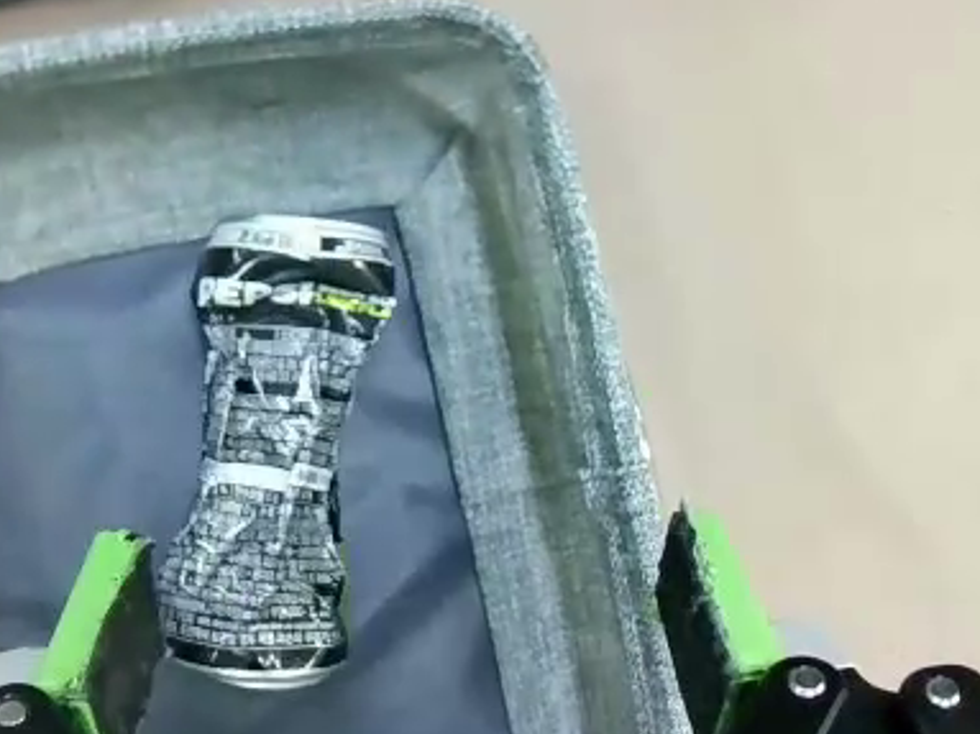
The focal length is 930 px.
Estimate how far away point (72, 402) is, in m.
0.28
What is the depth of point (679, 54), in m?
0.35
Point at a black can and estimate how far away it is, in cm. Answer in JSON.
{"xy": [275, 446], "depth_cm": 25.5}
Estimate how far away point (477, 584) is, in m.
0.30
